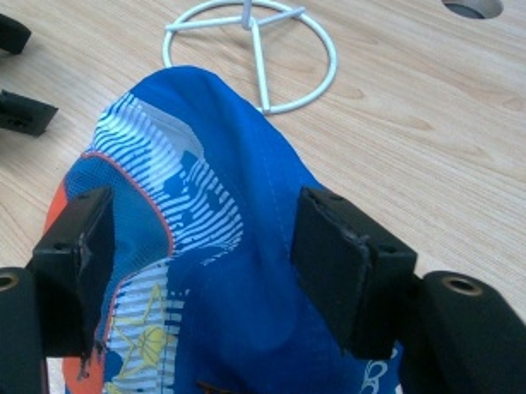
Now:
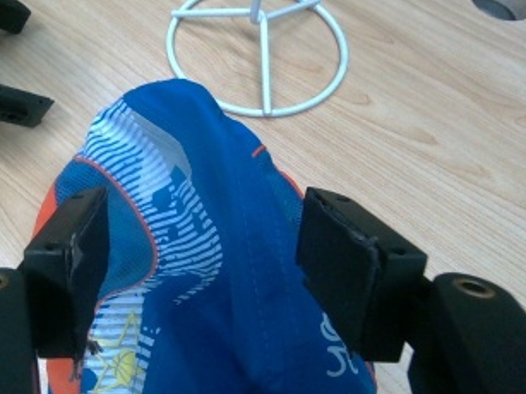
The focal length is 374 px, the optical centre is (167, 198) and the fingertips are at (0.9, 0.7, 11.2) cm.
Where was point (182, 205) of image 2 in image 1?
[195, 188]
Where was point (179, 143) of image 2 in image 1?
[188, 126]
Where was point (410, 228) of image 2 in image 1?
[418, 208]
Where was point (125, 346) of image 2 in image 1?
[151, 323]
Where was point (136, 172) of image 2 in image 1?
[145, 163]
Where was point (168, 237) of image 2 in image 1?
[183, 222]
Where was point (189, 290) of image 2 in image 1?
[214, 256]
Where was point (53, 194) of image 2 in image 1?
[63, 190]
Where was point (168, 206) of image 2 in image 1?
[180, 192]
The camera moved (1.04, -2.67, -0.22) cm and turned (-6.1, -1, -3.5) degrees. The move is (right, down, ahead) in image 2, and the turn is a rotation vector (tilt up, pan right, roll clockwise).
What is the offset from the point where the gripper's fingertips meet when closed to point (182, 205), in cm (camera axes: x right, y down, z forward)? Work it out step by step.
Match in image 1: (195, 188)
Lens distortion: small
Corrected for the turn = (195, 188) rotated by (6.1, 1, 3.5) degrees = (204, 150)
Shift in y = 150 - 205 = -55 px
Pixels from centre = 150 - 198 = -48 px
Depth = (focal length * move down - pixels from centre * move ahead) / shift = (374 * (-2.67) - (-48) * (-0.22)) / (-55) = (-998.58 - 10.56) / (-55) = -1009.14 / (-55) = 18.3 cm
Right of the camera = (x - centre x) * depth / focal length = (182 - 167) * 18.3 / 374 = 0.7 cm
Down from the camera = (y - centre y) * depth / focal length = (205 - 198) * 18.3 / 374 = 0.3 cm
Offset = (right, down, depth) - fingertips = (0.7, 0.3, 18.3) - (0.9, 0.7, 11.2) = (-0.2, -0.4, 7.1) cm
Is that point where the fingertips would close? no
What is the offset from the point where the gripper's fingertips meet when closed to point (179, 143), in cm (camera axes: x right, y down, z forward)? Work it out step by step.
Match in image 1: (188, 126)
Lens distortion: small
Corrected for the turn = (188, 126) rotated by (6.1, 1, 3.5) degrees = (201, 85)
Shift in y = 85 - 143 = -58 px
Pixels from centre = 85 - 198 = -113 px
Depth = (focal length * move down - pixels from centre * move ahead) / shift = (374 * (-2.67) - (-113) * (-0.22)) / (-58) = (-998.58 - 24.86) / (-58) = -1023.44 / (-58) = 17.6 cm
Right of the camera = (x - centre x) * depth / focal length = (179 - 167) * 17.6 / 374 = 0.6 cm
Down from the camera = (y - centre y) * depth / focal length = (143 - 198) * 17.6 / 374 = -2.6 cm
Offset = (right, down, depth) - fingertips = (0.6, -2.6, 17.6) - (0.9, 0.7, 11.2) = (-0.3, -3.3, 6.4) cm
Is that point where the fingertips would close? no
